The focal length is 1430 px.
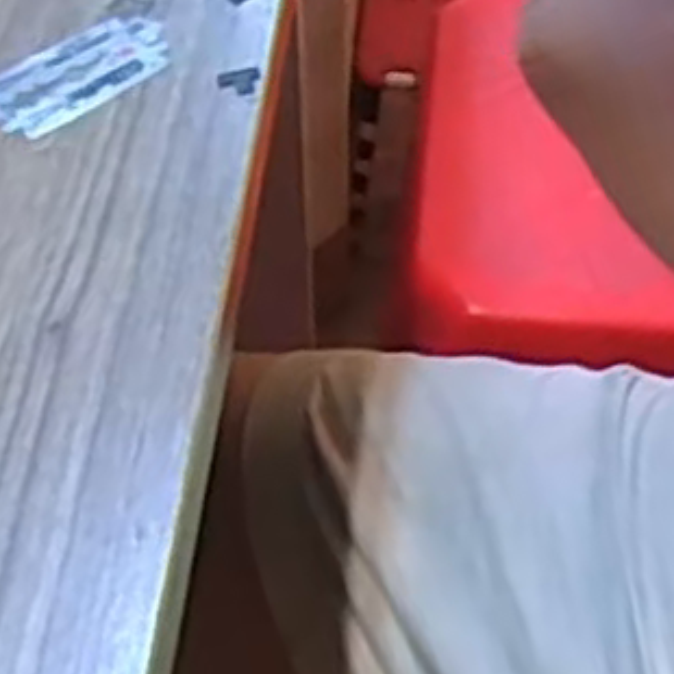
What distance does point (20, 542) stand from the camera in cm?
24.4

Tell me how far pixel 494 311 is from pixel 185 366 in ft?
1.366

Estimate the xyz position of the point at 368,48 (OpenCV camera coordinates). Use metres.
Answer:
(0.026, -0.234, 1.156)

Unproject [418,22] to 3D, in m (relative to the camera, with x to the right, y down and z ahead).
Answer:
(0.067, -0.257, 1.161)

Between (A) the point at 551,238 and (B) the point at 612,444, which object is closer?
(B) the point at 612,444

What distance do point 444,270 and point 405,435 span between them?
0.211m

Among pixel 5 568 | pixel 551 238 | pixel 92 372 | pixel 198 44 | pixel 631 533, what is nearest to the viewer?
pixel 5 568

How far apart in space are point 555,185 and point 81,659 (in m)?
0.536

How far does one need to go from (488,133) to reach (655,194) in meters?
0.595

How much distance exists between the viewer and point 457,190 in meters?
0.711

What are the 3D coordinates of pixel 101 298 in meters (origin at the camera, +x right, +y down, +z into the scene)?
(-0.045, -0.007, 0.276)

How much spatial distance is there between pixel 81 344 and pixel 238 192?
0.048 meters

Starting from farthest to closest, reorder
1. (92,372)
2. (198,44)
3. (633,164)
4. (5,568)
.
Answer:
1. (198,44)
2. (92,372)
3. (5,568)
4. (633,164)

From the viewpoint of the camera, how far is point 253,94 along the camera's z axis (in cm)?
31.1

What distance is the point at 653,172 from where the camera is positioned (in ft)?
0.508

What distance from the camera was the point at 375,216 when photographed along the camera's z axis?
1185 mm

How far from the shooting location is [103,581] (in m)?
0.239

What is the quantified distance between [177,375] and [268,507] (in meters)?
0.216

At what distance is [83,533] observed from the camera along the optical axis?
0.245 metres

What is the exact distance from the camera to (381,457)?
0.477 m

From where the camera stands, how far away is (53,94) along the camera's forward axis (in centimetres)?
31.0
